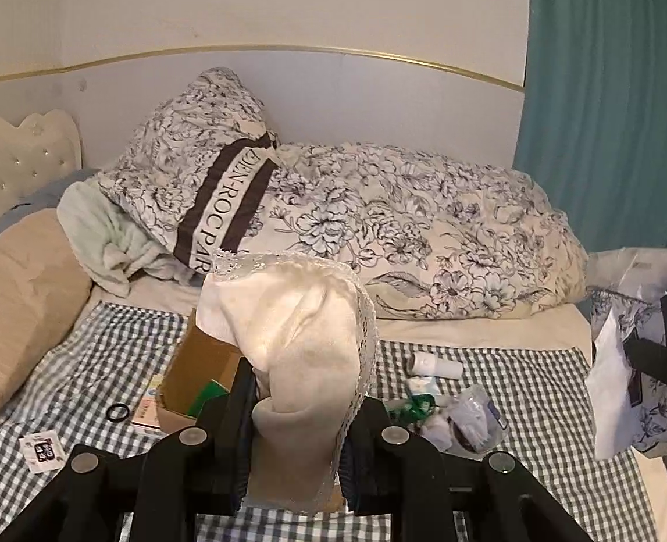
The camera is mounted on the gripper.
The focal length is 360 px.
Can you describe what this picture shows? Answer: Two black gripper arms hold up a cream lace-edged cloth over a bed with floral bedding, a checked cloth and a scatter of small items.
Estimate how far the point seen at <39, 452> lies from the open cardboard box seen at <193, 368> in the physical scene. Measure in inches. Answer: 10.8in
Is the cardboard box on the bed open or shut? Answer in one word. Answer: Open
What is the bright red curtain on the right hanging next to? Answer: The curtain is teal, beside a pale wall.
